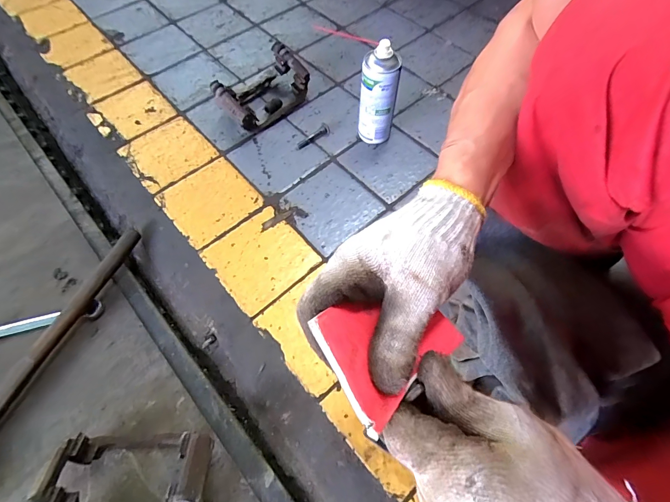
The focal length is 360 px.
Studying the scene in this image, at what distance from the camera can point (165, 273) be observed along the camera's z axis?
0.60 m

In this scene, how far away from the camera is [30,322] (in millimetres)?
569

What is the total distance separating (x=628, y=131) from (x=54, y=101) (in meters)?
1.02

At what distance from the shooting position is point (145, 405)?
513 millimetres

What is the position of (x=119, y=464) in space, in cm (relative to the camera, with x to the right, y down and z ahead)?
(-28.4, 28.0, 47.9)

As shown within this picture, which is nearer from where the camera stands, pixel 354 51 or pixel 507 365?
pixel 507 365

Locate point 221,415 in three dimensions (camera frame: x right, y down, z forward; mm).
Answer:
(-160, 232, 511)

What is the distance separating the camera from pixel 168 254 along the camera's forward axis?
61.1 cm

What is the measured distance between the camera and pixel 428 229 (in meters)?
0.23

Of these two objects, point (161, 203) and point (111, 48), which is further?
point (111, 48)

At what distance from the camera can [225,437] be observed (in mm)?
495

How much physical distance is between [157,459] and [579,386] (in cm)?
51.1

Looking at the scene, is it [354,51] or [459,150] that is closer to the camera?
[459,150]

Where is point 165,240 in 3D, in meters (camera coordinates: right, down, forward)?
(-0.293, -0.019, 0.618)

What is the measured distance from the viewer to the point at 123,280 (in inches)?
23.84

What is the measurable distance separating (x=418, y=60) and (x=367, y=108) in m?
0.32

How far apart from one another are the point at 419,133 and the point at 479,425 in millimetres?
618

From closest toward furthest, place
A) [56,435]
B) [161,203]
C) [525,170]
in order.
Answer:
[525,170] → [56,435] → [161,203]

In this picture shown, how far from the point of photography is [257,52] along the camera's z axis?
33.63 inches

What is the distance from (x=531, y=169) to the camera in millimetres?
320

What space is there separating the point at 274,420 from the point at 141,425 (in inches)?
7.22

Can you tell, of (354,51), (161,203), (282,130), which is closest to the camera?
(161,203)

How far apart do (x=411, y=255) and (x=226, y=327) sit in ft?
1.32
